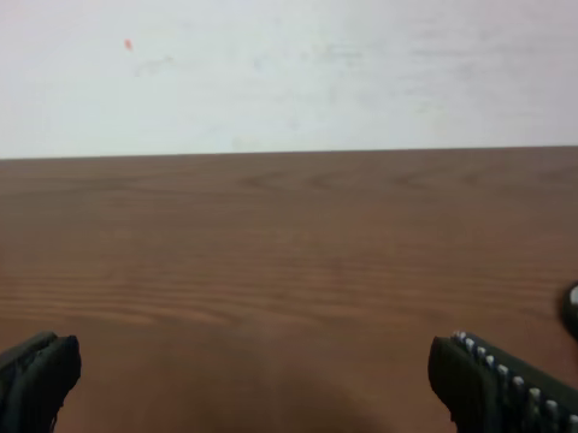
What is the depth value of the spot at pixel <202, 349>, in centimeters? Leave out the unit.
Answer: 29.6
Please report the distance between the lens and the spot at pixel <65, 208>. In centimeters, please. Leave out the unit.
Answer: 47.2
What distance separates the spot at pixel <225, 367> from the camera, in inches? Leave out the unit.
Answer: 11.1
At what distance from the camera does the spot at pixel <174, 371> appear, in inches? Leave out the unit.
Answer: 11.0
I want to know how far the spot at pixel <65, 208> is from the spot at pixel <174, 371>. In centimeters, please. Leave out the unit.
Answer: 30.3
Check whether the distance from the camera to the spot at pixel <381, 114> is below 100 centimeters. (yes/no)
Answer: yes
